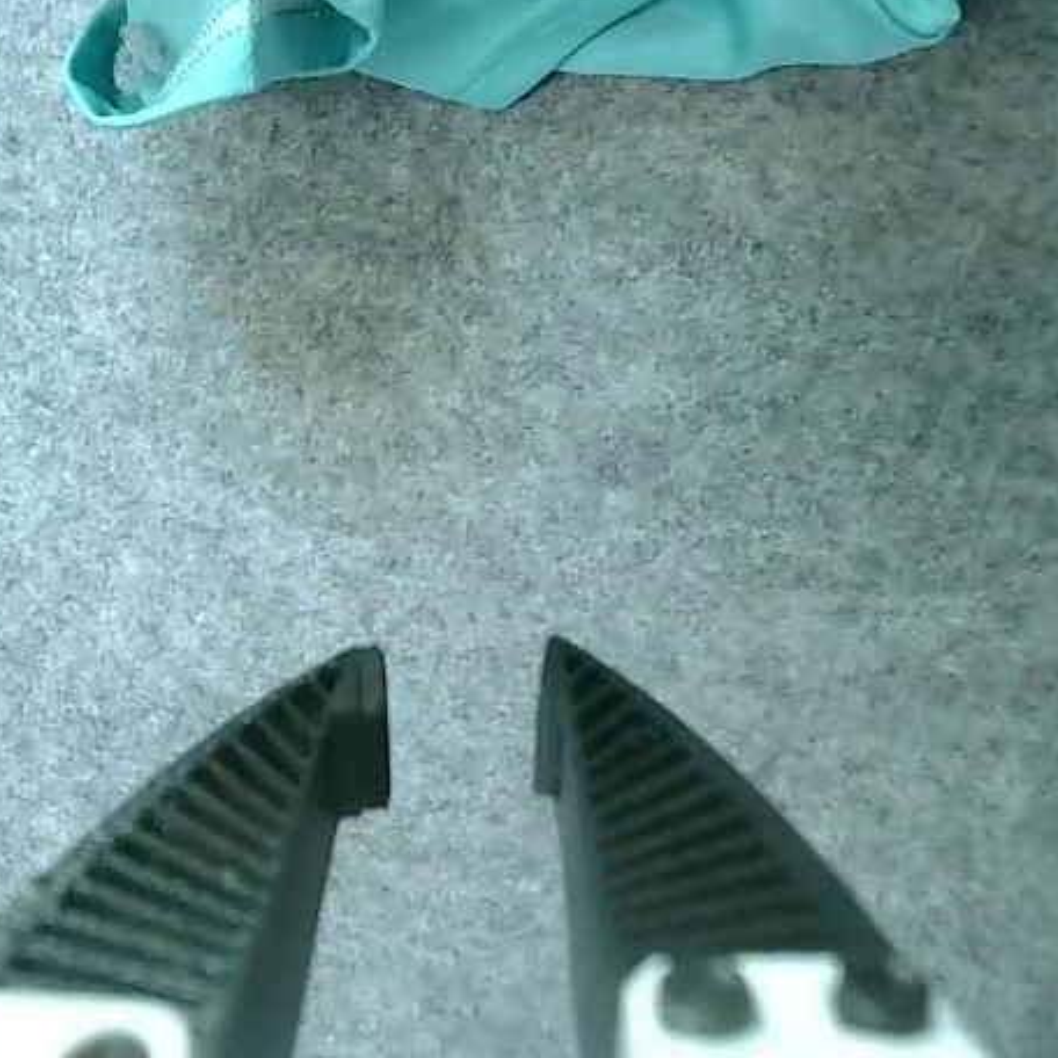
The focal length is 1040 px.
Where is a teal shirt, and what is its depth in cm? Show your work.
Position in the image: (518, 1)
Edge pixels: (80, 35), (945, 35)
Apparent size = 945 − 80 = 865 px
Actual size ≈ 16.9 cm
Distance from the camera = focal length × actual size ÷ apparent size = 1040 × 16.9 ÷ 865 = 20.3 cm
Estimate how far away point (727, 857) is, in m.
0.09
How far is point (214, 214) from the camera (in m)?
0.27
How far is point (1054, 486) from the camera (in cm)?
23.6
